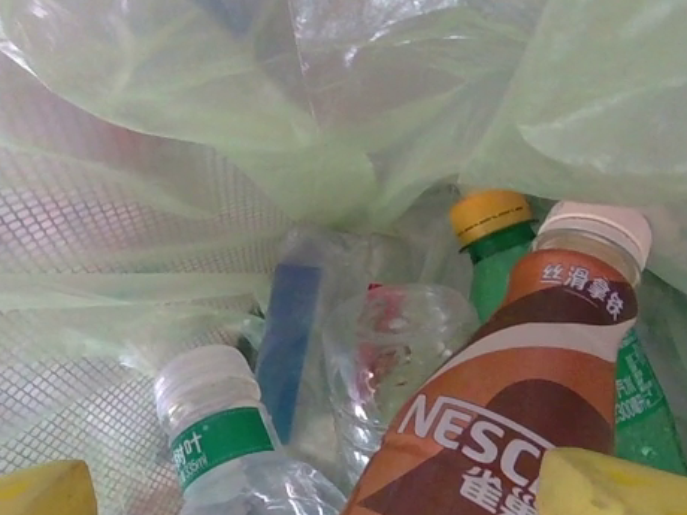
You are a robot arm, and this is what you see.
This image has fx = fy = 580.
**Question:** Right or left: which direction should I push the brown bottle at (x=465, y=450) to close its gap with the photo's centre line?
**Answer:** left

**Question:** Subtracting the camera distance of the green liner at (x=315, y=91) from that of the green bottle at (x=495, y=256), is the result positive or negative?
**Answer:** positive

**Question:** Sorting the green liner at (x=315, y=91) and the brown bottle at (x=465, y=450) by pixel x in descending order, which comes first, the brown bottle at (x=465, y=450) or the green liner at (x=315, y=91)?
**Answer:** the brown bottle

**Question:** Turning the camera which way, right or left, would fail to move the green bottle at (x=495, y=256) toward the centre of the frame?
**Answer:** left

**Question:** Viewed from the camera, which direction does the green bottle at (x=495, y=256) move if it trades places with the green liner at (x=315, y=91): left or right?
**Answer:** left

